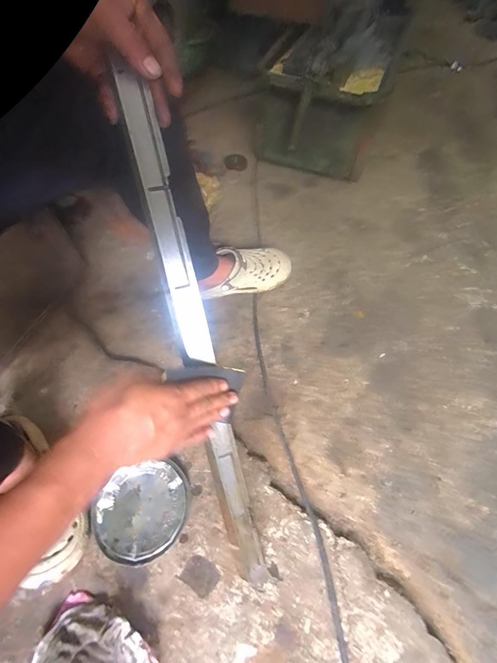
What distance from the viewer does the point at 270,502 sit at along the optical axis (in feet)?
1.669

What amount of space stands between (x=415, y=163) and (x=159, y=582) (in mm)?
1346

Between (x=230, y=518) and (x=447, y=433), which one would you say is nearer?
(x=230, y=518)

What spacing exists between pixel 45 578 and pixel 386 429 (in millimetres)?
603

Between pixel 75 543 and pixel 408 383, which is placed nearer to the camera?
pixel 75 543

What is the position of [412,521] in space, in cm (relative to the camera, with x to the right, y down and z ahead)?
(28.5, 33.0, 52.1)

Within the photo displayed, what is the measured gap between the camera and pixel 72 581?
44.9cm

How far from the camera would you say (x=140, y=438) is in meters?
0.269

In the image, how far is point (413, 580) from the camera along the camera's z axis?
0.483m

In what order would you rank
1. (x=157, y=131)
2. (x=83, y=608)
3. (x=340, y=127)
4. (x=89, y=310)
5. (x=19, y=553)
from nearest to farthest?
(x=19, y=553)
(x=157, y=131)
(x=83, y=608)
(x=89, y=310)
(x=340, y=127)

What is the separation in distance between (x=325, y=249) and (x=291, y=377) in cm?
41.1

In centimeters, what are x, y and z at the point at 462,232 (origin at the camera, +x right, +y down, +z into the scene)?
(62.2, -28.9, 87.0)

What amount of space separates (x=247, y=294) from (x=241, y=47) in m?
1.320

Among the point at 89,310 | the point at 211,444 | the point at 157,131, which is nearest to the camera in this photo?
the point at 157,131

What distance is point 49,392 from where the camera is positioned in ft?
1.952

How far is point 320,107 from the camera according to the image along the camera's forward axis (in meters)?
0.785

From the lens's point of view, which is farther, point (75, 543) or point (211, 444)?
point (75, 543)

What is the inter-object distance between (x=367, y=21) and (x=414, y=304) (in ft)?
2.575

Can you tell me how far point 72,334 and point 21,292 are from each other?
0.134 m

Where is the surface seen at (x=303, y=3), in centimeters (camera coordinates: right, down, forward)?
(19.2, -115.3, 105.2)

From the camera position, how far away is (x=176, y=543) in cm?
47.1

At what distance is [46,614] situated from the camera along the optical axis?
0.431 meters

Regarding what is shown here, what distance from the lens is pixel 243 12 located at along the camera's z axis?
131.8cm
